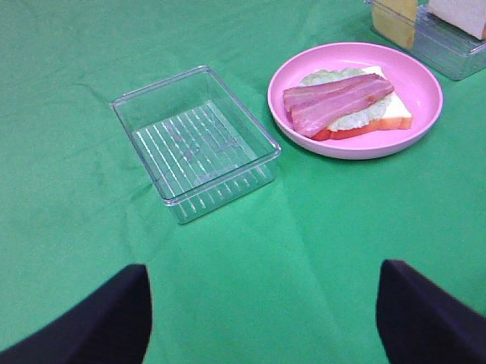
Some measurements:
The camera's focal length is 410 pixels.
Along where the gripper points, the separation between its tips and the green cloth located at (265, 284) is 23 centimetres.
